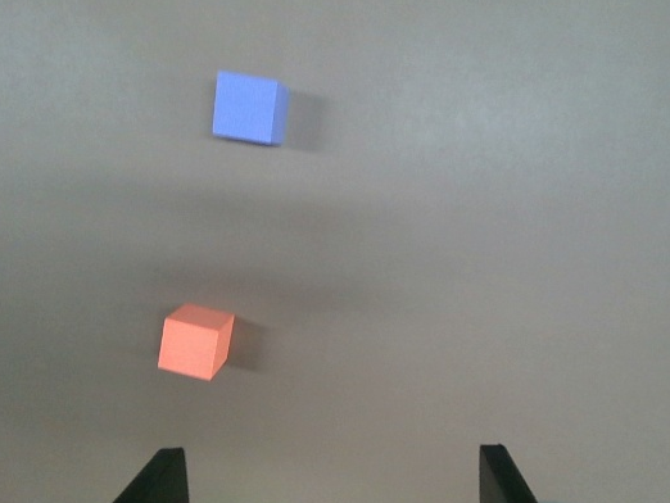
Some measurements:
Prompt: Which way should the end effector shift to line up with the orange block at (197, 330), left or right?
Response: Left.

Prompt: What's the left-right separation from the fingertips to the blue block at (250, 104) (centimeters)?
Response: Left by 9.9 centimeters.

Prompt: Based on the wrist camera image, which vertical direction must the end effector shift to point directly at the blue block at (250, 104)?
Response: Up.

Prompt: fingertips to the blue block at (250, 104), forward component along the gripper's axis only (centimeters)?
Response: 34.6 centimeters.

Prompt: how much further does the gripper need to advance to be level with the orange block at (197, 330)
I need it in centimeters.
Response: 38.3 centimeters.

